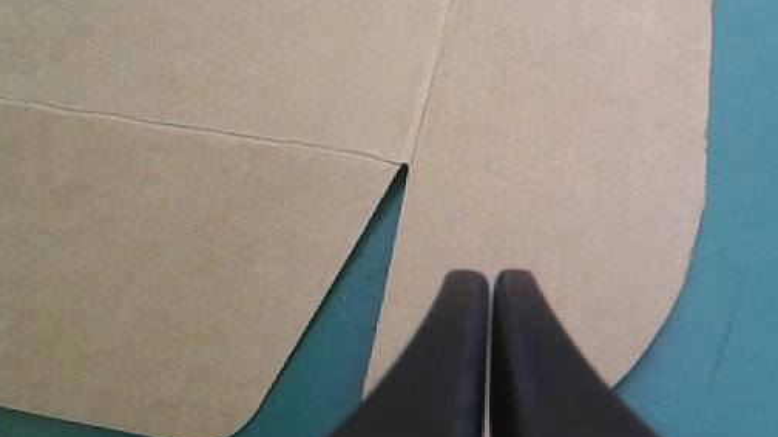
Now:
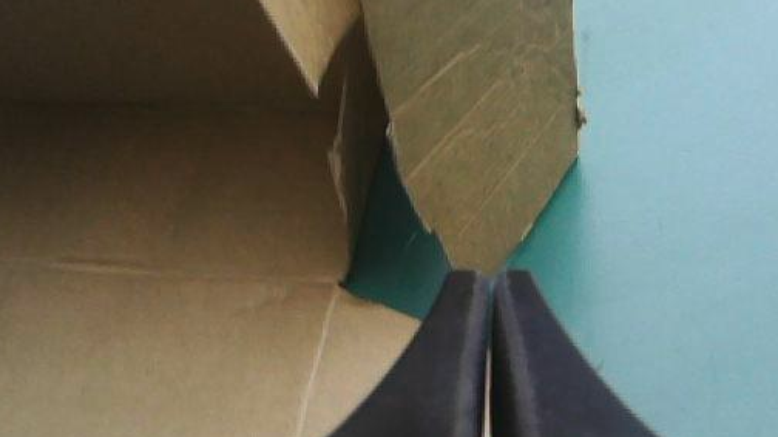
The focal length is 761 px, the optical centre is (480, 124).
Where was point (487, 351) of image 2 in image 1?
on the gripper
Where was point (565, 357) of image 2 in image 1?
on the gripper
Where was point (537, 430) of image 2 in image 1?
on the gripper
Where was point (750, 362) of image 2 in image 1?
out of view
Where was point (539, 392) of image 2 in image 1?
on the gripper
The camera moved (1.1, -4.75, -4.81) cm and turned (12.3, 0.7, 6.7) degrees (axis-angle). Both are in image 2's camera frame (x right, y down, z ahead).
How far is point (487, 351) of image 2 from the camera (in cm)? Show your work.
Same point in image 1: it moves with the camera, so can't triangulate
Estimated depth ~ 9.8 cm
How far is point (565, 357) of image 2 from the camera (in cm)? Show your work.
Same point in image 1: it moves with the camera, so can't triangulate
Estimated depth ~ 9.1 cm
